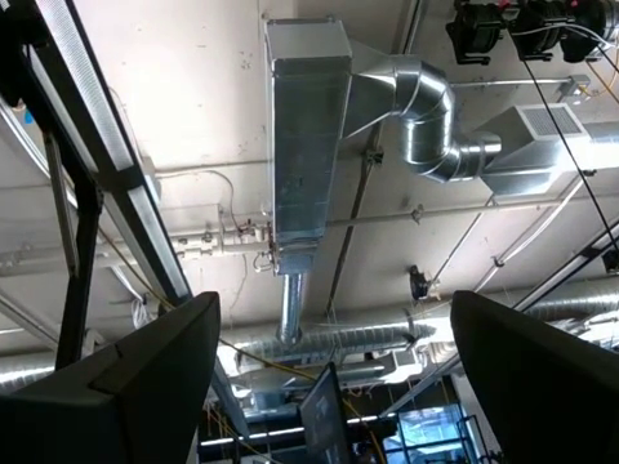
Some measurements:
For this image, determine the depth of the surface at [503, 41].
2.04 m, roughly.

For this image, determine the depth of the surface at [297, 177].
2.16 m, roughly.

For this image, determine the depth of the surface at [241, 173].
2.50 m, roughly.

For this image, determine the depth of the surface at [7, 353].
3.71 m, roughly.

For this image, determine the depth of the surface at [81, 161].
0.96 m, roughly.

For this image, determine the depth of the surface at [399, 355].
4.73 m, roughly.

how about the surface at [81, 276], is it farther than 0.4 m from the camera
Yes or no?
yes

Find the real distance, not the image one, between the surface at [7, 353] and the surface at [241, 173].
It comes to 3.03 m.

